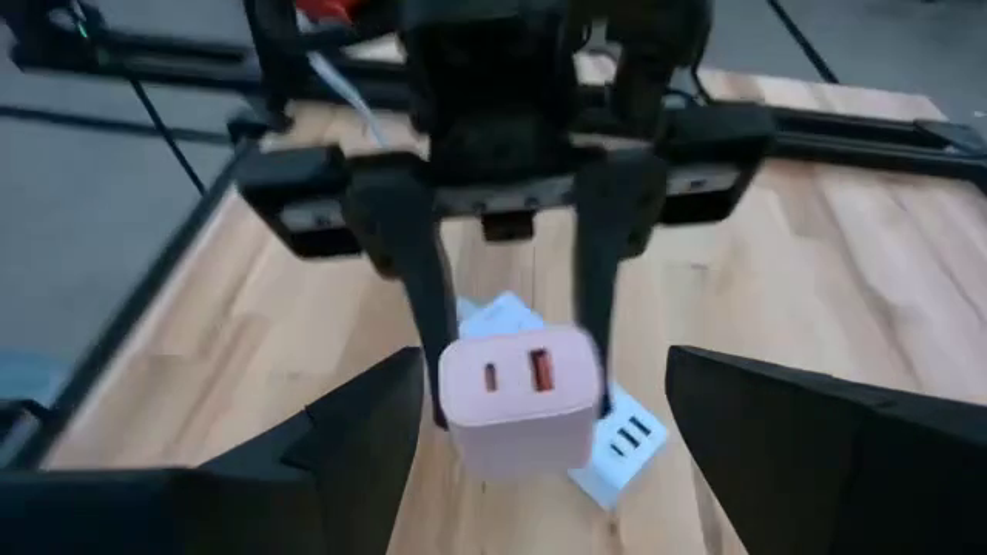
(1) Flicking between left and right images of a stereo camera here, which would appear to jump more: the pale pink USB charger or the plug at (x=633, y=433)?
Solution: the pale pink USB charger
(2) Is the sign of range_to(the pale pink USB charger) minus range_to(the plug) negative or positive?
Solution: negative
